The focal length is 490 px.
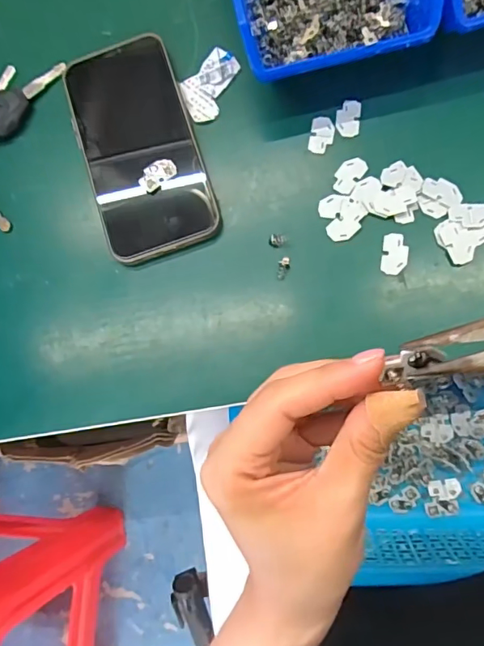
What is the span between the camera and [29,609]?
73.1 cm

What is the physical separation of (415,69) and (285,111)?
0.305 feet

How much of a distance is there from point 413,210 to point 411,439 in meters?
0.200

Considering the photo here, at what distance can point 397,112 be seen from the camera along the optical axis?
33.5 cm

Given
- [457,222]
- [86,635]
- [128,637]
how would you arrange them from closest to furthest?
[457,222] → [86,635] → [128,637]

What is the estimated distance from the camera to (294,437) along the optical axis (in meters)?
0.226

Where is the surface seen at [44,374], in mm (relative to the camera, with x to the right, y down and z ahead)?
(-134, 35, 335)

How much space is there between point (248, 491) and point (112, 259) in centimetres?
20.7

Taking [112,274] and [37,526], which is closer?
[112,274]

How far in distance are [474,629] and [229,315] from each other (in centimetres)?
23.9

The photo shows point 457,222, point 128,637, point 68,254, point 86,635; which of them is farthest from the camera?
point 128,637

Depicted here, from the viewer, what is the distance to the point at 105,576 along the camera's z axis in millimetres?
997

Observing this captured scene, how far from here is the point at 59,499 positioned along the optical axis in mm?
1036

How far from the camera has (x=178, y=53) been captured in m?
0.367

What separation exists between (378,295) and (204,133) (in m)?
0.167

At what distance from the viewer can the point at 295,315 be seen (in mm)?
321

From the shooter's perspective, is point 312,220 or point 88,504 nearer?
point 312,220

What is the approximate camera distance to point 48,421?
0.332m

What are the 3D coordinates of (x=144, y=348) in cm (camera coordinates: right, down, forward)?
(-6.5, 1.7, 32.9)

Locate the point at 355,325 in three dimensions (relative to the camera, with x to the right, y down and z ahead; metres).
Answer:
(0.073, 0.002, 0.317)

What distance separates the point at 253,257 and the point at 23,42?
0.853 ft

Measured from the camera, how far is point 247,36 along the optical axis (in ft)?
0.972

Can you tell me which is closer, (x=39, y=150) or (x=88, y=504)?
(x=39, y=150)
